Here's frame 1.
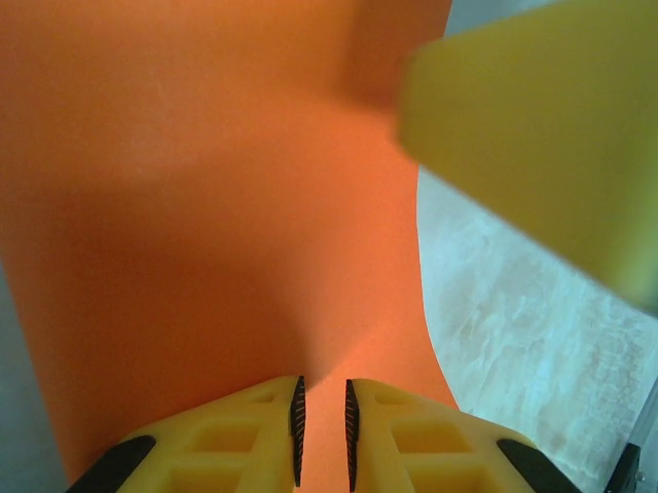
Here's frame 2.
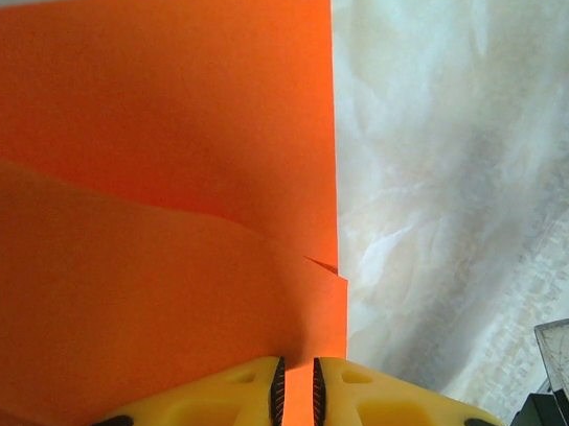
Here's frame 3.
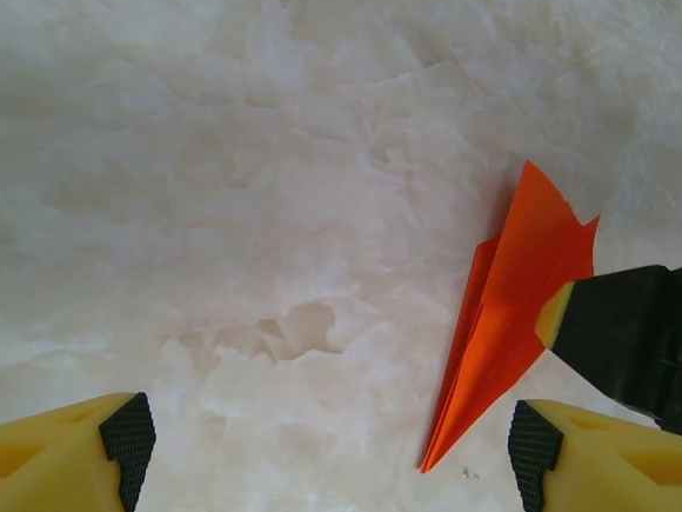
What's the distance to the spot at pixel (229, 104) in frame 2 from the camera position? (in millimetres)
About 67 millimetres
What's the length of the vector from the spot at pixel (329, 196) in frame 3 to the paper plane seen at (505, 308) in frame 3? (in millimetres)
About 125 millimetres
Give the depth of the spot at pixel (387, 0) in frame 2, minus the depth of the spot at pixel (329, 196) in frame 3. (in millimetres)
-167 millimetres
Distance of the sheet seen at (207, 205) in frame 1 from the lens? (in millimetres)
About 76 millimetres
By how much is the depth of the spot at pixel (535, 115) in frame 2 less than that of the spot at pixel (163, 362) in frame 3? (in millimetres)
41 millimetres
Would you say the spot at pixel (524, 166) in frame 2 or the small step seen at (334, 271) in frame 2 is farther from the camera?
The spot at pixel (524, 166) in frame 2
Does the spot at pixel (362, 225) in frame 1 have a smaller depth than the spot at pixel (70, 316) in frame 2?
Nope
